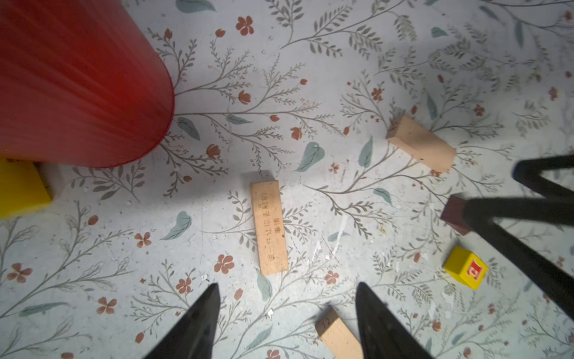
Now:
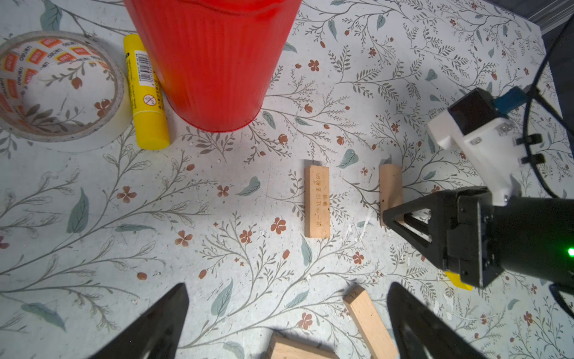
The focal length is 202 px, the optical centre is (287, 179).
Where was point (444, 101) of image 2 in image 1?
[453, 33]
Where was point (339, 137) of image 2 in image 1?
[294, 129]
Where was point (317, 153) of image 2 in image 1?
[264, 160]
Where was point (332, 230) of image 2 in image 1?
[295, 253]
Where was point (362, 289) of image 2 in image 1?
[336, 315]
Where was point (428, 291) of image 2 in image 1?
[422, 294]
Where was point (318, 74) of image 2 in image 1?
[253, 39]
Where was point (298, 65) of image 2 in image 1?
[220, 32]
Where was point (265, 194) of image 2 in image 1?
[200, 229]
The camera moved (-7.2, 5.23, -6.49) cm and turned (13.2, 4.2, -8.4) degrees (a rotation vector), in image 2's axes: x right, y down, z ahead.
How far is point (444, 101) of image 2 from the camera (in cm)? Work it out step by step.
In image 1: (453, 33)
Lens distortion: small, but non-square pixels can throw off triangulation
Depth ≈ 33.7 cm
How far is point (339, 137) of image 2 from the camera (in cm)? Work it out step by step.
In image 1: (294, 129)
Lens distortion: small
Corrected for the turn = (294, 129) rotated by (-13.2, -4.2, 8.4) degrees = (283, 177)
Shift in x = 283 - 339 = -56 px
Pixels from centre = 283 - 287 = -4 px
Depth = (focal length * move right - pixels from centre * move ahead) / shift = (202 * (-7.2) - (-4) * (-6.49)) / (-56) = (-1454.4 - 25.96) / (-56) = -1480.36 / (-56) = 26.4 cm
